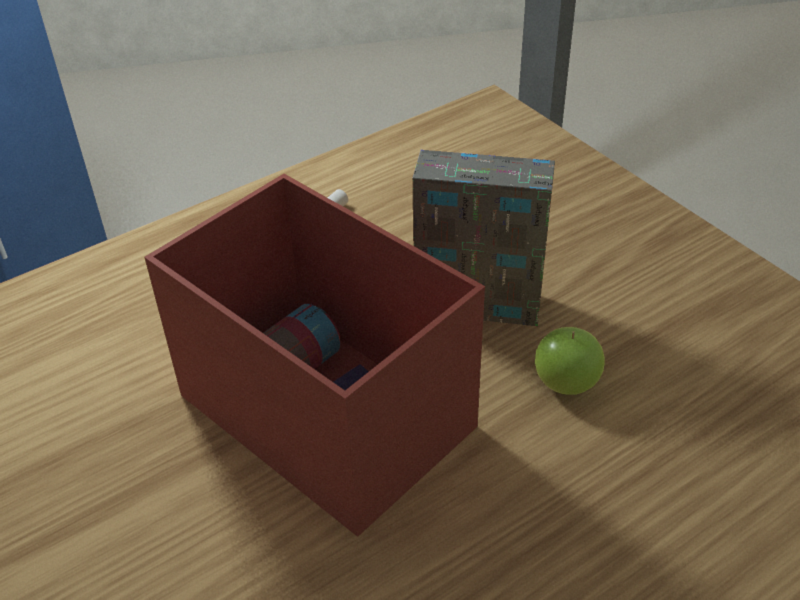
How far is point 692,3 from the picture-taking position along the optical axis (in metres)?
3.678

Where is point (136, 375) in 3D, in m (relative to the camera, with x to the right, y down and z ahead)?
(-0.327, 0.094, 1.191)

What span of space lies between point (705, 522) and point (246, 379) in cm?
50.7

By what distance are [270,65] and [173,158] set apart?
630mm

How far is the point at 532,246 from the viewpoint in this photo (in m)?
1.151

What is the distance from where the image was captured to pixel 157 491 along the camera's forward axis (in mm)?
1062

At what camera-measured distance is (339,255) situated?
1120 millimetres

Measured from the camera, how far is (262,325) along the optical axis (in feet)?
3.979

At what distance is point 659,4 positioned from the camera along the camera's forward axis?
365.8 cm

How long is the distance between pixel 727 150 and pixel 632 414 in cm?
211.2

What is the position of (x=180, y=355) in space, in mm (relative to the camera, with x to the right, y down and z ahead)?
(-250, 63, 1095)

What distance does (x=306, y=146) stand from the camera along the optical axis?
10.092 feet

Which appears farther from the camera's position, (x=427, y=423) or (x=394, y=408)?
(x=427, y=423)

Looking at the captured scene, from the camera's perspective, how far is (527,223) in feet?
3.705

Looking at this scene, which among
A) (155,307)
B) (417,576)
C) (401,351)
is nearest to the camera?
(401,351)

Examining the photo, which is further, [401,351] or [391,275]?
[391,275]

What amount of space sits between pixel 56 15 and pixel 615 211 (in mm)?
2564
